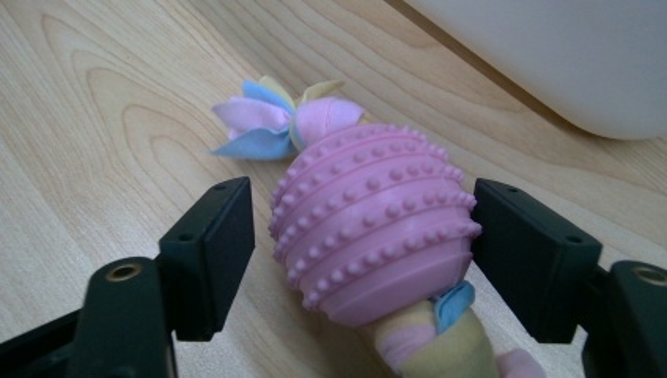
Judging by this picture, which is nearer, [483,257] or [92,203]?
[483,257]

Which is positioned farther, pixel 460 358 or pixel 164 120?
pixel 164 120

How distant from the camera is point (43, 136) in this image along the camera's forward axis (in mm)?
144

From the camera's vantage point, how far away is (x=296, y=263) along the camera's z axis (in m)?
0.08

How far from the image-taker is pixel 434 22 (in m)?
0.16

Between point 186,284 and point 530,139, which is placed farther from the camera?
point 530,139

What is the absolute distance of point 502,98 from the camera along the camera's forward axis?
0.500ft

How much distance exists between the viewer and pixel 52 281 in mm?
121

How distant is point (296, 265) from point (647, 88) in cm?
12.3

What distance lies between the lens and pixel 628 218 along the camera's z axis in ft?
0.43

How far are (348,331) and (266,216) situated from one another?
0.05 meters

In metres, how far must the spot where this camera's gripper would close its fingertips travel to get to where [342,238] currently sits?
0.04

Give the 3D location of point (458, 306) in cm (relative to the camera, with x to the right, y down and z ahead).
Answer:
(2.8, 2.7, 7.7)

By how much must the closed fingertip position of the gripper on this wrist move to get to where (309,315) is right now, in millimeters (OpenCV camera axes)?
(-17, 37, 6)

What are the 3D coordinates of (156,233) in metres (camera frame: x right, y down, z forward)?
(-0.066, 0.017, 0.128)

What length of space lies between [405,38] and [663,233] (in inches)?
5.23

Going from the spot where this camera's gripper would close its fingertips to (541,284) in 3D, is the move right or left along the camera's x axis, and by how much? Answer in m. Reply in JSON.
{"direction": "right", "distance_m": 0.034}

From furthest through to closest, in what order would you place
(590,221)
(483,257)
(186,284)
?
(590,221) > (483,257) > (186,284)

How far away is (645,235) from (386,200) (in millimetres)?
122

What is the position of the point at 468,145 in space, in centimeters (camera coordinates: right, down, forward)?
(5.7, -1.8, 14.3)

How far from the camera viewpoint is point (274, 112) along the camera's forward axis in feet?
0.36

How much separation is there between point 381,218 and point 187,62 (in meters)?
0.13

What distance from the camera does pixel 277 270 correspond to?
124mm

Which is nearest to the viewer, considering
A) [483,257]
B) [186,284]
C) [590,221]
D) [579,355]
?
[186,284]

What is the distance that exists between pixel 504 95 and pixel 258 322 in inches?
5.50

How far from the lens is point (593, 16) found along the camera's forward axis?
0.10 m

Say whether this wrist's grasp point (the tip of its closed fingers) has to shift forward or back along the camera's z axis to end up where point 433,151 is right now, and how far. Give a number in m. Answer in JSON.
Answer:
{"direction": "back", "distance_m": 0.027}
